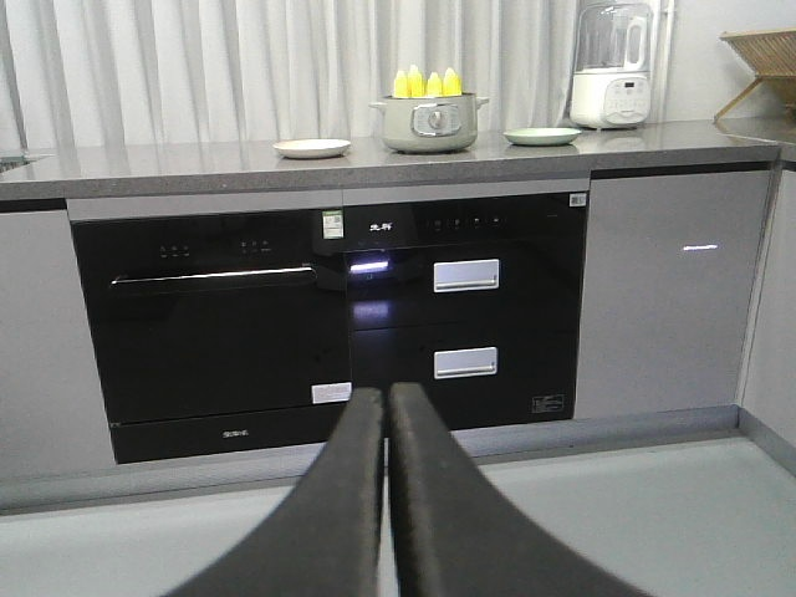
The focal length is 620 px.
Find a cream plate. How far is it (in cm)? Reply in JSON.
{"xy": [300, 148], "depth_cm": 158.4}
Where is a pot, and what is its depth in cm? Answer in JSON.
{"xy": [421, 124], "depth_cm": 147.2}
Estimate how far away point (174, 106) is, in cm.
190.2
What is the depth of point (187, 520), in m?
1.513
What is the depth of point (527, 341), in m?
1.591
